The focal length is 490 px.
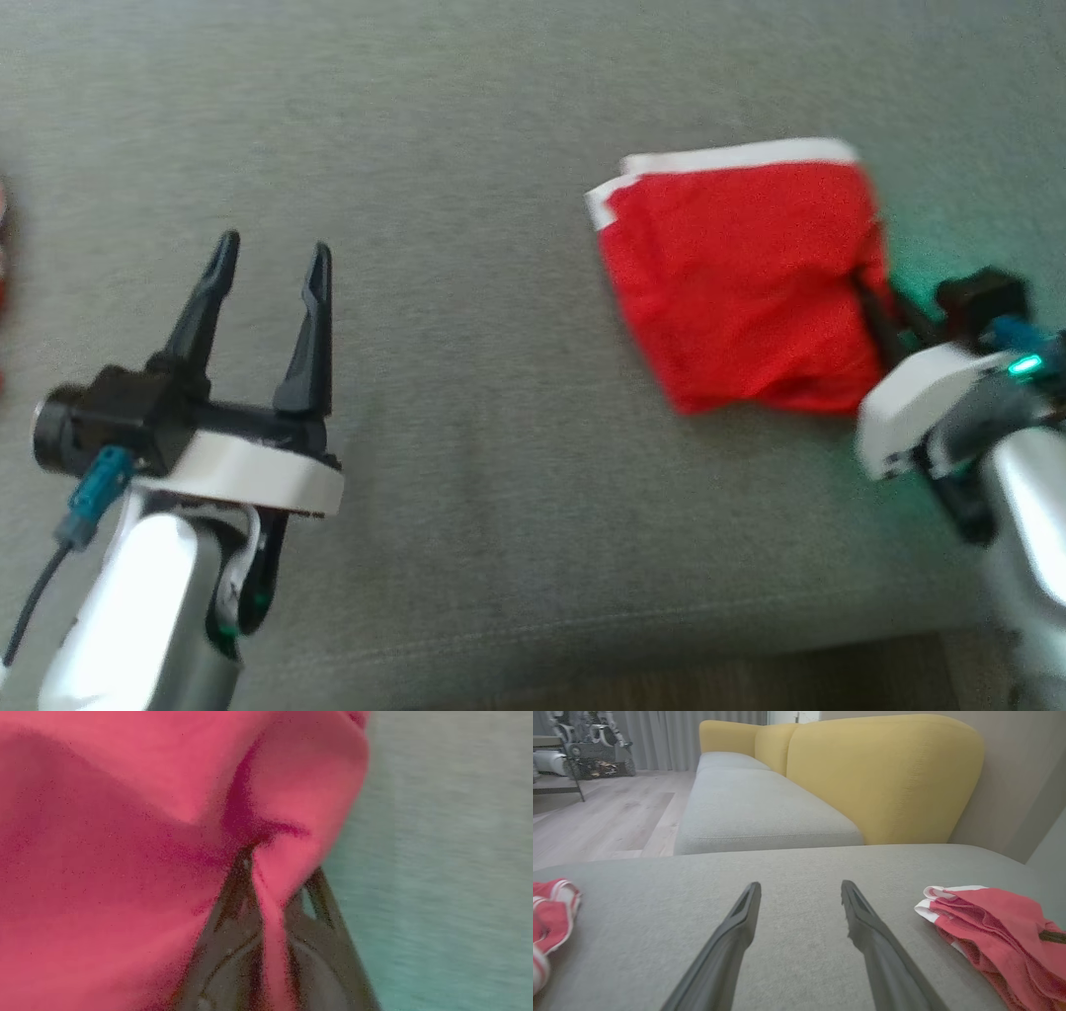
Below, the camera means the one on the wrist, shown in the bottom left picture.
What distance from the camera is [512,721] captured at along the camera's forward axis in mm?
156

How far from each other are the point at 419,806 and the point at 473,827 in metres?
0.02

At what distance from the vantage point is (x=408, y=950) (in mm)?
121

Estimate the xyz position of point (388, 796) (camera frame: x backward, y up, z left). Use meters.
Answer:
(-0.138, 0.018, -0.035)

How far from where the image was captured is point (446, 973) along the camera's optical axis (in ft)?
0.39

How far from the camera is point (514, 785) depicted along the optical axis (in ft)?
0.47

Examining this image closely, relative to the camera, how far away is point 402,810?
0.448ft

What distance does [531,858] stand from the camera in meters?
0.14

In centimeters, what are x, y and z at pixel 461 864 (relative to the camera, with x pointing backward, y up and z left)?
(-13.2, -0.1, -5.3)

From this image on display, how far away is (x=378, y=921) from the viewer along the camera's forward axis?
0.12 m

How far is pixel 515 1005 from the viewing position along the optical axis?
119 millimetres

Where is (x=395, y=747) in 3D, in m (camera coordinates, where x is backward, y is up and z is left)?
(-0.145, 0.035, -0.039)

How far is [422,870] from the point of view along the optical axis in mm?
130
